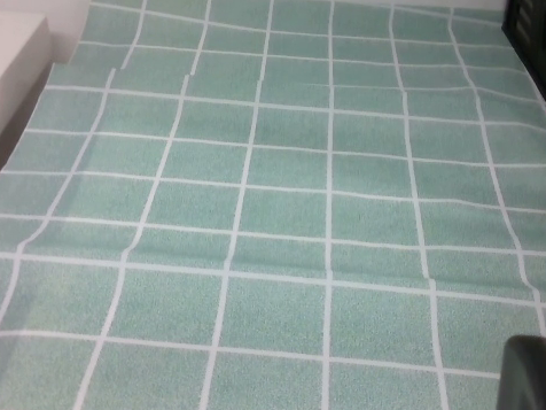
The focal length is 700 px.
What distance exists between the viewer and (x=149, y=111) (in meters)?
0.45

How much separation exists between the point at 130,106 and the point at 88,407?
227 mm

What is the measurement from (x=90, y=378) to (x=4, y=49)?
0.979 ft

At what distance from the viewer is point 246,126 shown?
438 mm

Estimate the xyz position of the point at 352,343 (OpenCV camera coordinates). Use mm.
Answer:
(35, 61, 304)

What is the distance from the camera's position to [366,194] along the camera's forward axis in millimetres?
388

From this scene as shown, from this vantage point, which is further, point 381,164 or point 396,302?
point 381,164

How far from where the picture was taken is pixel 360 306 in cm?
32.1

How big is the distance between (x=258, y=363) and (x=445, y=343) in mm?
83

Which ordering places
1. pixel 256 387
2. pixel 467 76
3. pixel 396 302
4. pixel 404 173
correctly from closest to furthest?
pixel 256 387
pixel 396 302
pixel 404 173
pixel 467 76

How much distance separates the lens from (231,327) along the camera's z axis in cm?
30.9

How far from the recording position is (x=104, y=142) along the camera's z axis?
42.0cm

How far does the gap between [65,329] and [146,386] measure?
4.9 centimetres

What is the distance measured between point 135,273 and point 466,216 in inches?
6.96

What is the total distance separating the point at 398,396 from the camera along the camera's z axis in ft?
0.93

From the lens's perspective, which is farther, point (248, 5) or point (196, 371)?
point (248, 5)

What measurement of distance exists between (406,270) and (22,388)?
0.18 meters

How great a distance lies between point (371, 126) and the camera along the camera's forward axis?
44.2 cm

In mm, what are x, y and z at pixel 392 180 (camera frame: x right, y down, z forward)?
(69, -14, 399)

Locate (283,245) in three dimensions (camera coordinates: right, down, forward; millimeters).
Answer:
(6, 20, 354)

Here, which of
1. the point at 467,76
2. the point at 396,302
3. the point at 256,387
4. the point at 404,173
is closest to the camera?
the point at 256,387

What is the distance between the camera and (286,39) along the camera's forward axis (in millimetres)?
531
